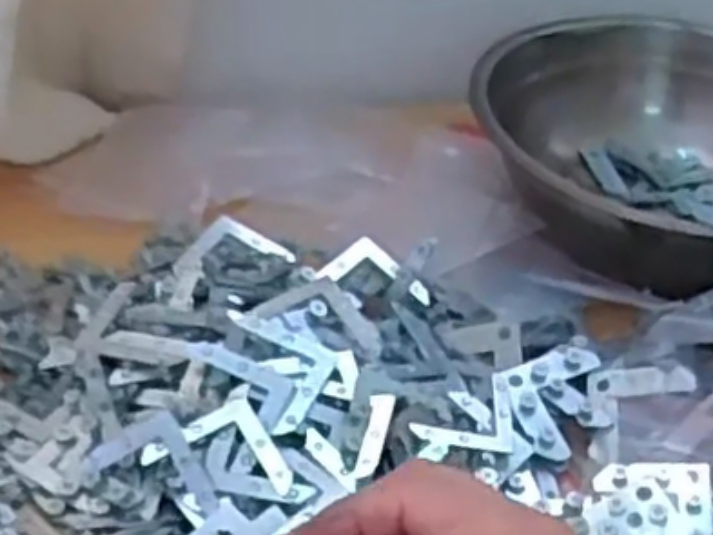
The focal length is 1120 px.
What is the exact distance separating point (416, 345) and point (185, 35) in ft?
0.782

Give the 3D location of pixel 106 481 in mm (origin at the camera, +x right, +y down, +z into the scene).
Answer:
(-90, 80, 428)

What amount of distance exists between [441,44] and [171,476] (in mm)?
365

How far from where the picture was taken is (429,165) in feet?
2.069

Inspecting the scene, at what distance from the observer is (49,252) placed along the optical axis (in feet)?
1.843

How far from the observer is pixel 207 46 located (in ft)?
2.307

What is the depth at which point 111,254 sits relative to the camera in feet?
1.827

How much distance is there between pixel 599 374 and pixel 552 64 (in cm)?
23.7

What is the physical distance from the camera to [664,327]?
466 mm

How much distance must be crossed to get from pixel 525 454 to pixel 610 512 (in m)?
0.048

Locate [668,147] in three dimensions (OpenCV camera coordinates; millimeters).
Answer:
(185, -71, 651)

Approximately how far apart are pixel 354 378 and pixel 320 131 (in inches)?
8.95

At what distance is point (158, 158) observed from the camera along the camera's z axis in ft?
2.006

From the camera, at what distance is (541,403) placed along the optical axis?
46.4 cm

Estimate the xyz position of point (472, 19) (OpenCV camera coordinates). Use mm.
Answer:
(72, -147, 686)

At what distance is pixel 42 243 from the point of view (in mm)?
567

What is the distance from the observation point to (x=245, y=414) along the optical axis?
1.411 feet
